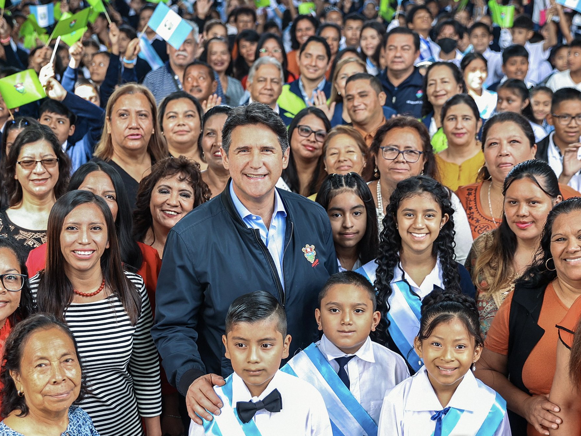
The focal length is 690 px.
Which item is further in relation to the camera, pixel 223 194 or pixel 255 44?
pixel 255 44

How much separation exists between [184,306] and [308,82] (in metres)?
4.65

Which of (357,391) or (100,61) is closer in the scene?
(357,391)

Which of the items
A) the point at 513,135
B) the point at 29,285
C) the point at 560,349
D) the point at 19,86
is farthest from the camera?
the point at 19,86

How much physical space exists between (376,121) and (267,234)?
287cm

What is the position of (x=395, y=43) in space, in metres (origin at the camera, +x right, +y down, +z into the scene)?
(1.10, -1.84, 7.28)

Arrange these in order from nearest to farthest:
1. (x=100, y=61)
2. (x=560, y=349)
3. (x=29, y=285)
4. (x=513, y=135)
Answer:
(x=560, y=349) < (x=29, y=285) < (x=513, y=135) < (x=100, y=61)

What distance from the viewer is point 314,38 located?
7.31 m

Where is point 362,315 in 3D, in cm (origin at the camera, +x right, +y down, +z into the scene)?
(33, 45, 319)

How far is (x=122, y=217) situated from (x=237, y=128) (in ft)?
3.61

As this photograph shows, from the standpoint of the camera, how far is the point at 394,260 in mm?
3611

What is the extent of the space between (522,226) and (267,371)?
1.69m

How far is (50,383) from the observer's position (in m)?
2.68

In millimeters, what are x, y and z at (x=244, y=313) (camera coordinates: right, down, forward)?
(-188, 388, 2812)

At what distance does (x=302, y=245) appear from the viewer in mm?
3230

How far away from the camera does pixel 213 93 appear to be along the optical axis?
6790 millimetres

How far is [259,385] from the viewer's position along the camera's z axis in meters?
2.82

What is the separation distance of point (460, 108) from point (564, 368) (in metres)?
2.94

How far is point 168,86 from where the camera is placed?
7110mm

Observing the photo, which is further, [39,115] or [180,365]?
[39,115]

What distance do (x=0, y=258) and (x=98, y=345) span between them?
0.61 m

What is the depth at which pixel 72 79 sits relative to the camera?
717 centimetres

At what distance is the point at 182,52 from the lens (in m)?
7.18
